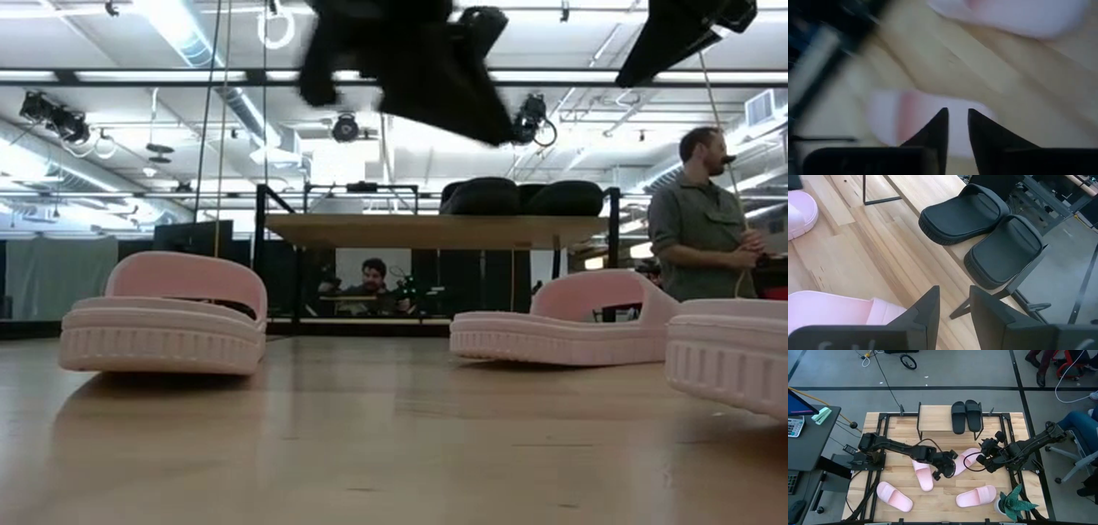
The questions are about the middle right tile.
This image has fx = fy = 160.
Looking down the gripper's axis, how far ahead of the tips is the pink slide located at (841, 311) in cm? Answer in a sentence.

In the gripper's forward direction, the gap from the tips to the pink slide located at (841, 311) measures 14.0 cm.

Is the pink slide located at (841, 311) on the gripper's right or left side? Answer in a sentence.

Relative to my fingers, the pink slide located at (841, 311) is on my left.

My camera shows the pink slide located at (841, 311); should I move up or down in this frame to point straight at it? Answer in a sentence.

In the wrist camera frame, the gripper points at the pink slide located at (841, 311) by going down.

